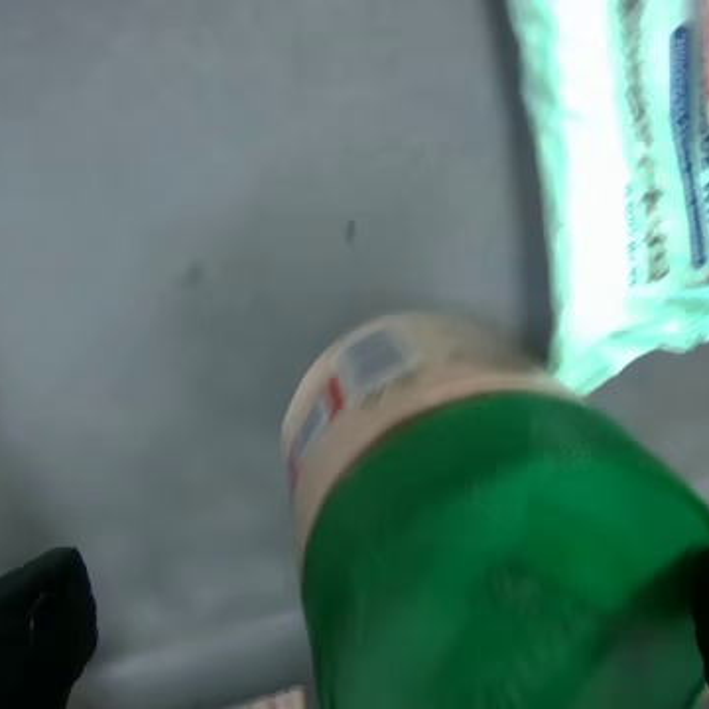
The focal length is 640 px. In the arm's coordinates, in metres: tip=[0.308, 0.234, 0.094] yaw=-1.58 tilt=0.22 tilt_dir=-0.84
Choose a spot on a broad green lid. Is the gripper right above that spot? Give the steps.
Broad green lid: pixel (509, 534)
Where the gripper would land: (397, 581)
Gap right in the picture ~ 0.013 m
Gap up in the picture ~ 0.014 m
Picture right, in the arm's axes = (cos(yaw), sin(yaw)) = (cos(-1.58), sin(-1.58)) = (-0.009, -1.000)
Picture up, in the arm's axes = (-sin(yaw), cos(yaw)) = (1.000, -0.009)
Move = gap right * picture right + gap up * picture up = 0.013 * (-0.009, -1.000) + 0.014 * (1.000, -0.009) = (0.014, -0.013) m
Goal = tip + move = (0.308, 0.234) + (0.014, -0.013) = (0.322, 0.221) m
Length of the move = sqrt(0.014**2 + (-0.013)**2) = 0.019 m
Lined up (within 0.02 m)? 0.019 < 0.02, so yes
